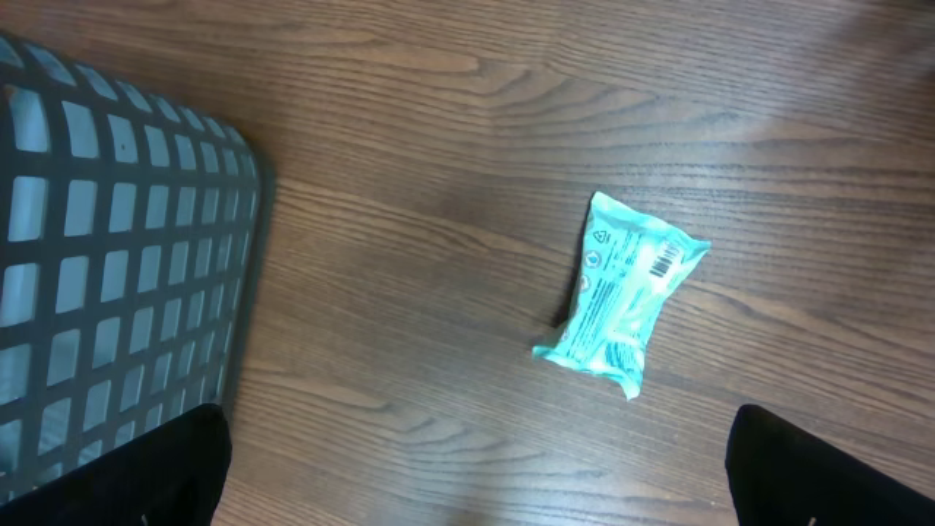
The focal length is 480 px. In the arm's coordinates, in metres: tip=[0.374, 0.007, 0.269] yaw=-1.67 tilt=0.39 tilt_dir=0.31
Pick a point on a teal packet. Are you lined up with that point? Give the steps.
Teal packet: pixel (640, 256)
Spot straight below the gripper: (526, 274)
Error right in the image ≈ 0.079 m
Error up in the image ≈ 0.019 m
Image right, in the arm's axes = (cos(yaw), sin(yaw)) = (cos(-1.67), sin(-1.67)) = (-0.099, -0.995)
Image up, in the arm's axes = (-sin(yaw), cos(yaw)) = (0.995, -0.099)
Move = error right * image right + error up * image up = 0.079 * (-0.099, -0.995) + 0.019 * (0.995, -0.099) = (0.011, -0.080) m
Target = tip + move = (0.374, 0.007) + (0.011, -0.080) = (0.385, -0.073) m
Distance to move = sqrt(0.011^2 + (-0.080)^2) = 0.081 m
Lined up (within 0.02 m)? 0.081 >= 0.02, so no
